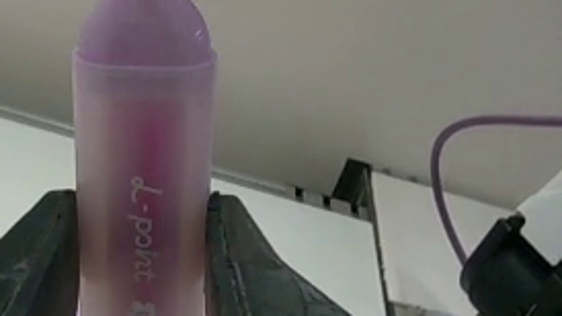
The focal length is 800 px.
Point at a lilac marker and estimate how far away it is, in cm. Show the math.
Position in the image: (144, 60)
Edge pixels: (76, 162), (210, 162)
Size in the image = 210 - 76 = 134 px
Actual size ~ 2.2 cm
Distance from the camera = focal length * actual size / size in the image = 800 * 2.2 / 134 = 13.1 cm
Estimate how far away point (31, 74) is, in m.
0.84
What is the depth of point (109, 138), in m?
0.13
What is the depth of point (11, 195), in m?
0.67
